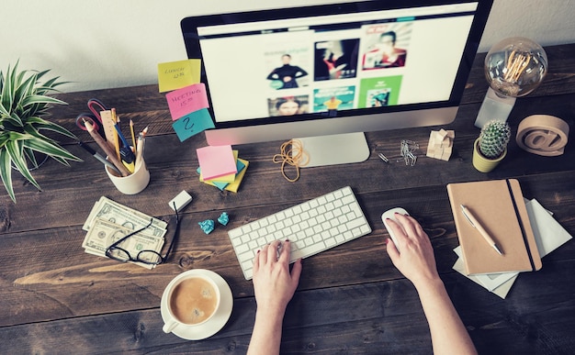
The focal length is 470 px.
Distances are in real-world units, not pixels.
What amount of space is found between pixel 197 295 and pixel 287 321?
0.20 m

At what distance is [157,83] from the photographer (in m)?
1.41

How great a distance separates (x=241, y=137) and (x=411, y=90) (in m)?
0.41

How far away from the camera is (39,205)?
1.20 meters

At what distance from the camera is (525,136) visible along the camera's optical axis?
3.93 feet

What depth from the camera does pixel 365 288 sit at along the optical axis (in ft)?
3.48

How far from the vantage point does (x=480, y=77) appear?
4.44 feet

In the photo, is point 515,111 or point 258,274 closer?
point 258,274

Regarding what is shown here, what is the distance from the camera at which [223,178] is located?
119cm

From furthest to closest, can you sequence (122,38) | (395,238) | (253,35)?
(122,38) → (395,238) → (253,35)

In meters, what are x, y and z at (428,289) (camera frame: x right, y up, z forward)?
(0.30, -0.24, 1.01)

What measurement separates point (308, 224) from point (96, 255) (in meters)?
0.51

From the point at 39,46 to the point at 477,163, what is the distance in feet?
3.98

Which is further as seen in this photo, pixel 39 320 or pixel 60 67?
pixel 60 67

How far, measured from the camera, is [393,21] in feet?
2.98

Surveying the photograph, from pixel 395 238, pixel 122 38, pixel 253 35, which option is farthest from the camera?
pixel 122 38

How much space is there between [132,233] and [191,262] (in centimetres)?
16

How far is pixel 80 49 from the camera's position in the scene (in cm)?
133

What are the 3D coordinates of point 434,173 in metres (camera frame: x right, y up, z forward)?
(0.37, 0.01, 1.20)

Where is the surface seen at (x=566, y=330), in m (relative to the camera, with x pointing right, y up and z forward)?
(0.59, -0.32, 1.00)

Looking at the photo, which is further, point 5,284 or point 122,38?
point 122,38

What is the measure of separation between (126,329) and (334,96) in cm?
69

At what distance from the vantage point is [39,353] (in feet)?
3.34
